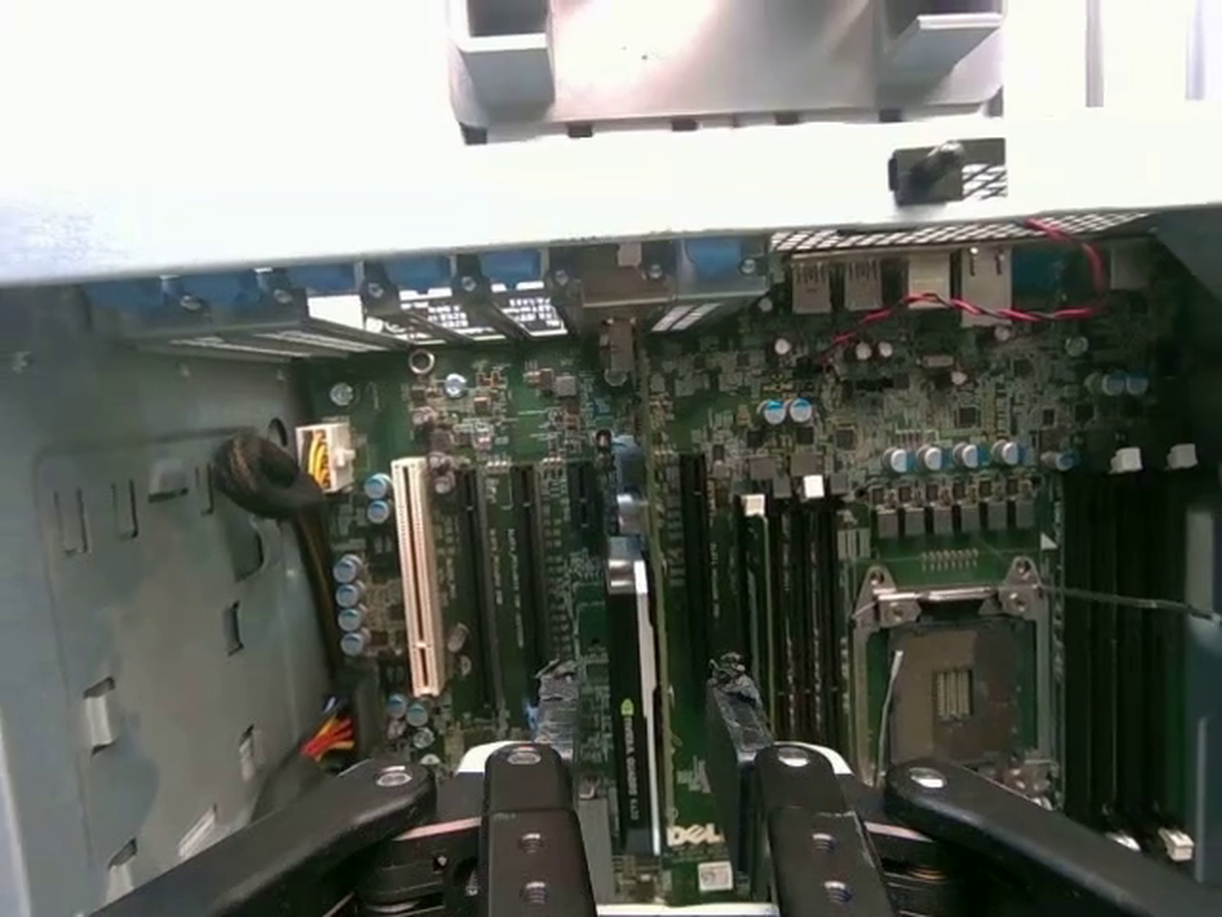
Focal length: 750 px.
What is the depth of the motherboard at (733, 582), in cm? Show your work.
True size: about 31.7 cm
Opposite edges: (342, 646), (1181, 511)
Apparent size = sqrt((1181 - 342)^2 + (646 - 511)^2) = 850 px
Distance from the camera = focal length * true size / apparent size = 750 * 31.7 / 850 = 28.0 cm
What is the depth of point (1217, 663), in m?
0.275
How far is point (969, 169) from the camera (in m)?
0.124
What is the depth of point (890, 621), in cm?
27.8
